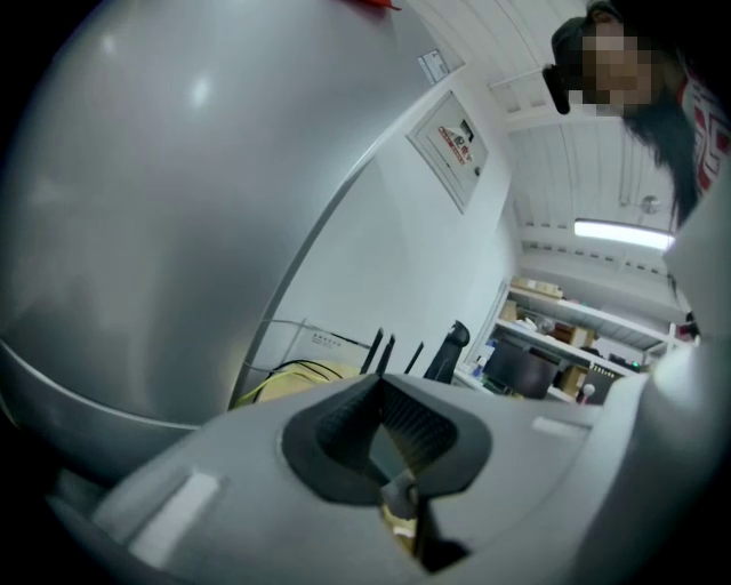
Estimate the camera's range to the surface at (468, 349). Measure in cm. That's 156 cm.
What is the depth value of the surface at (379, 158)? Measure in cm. The surface at (379, 158) sits about 48 cm away.
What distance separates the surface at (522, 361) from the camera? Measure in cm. Its depth is about 105 cm.
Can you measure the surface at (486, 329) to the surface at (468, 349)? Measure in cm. Roughly 27 cm.
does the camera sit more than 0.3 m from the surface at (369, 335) Yes
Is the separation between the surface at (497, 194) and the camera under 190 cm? Yes
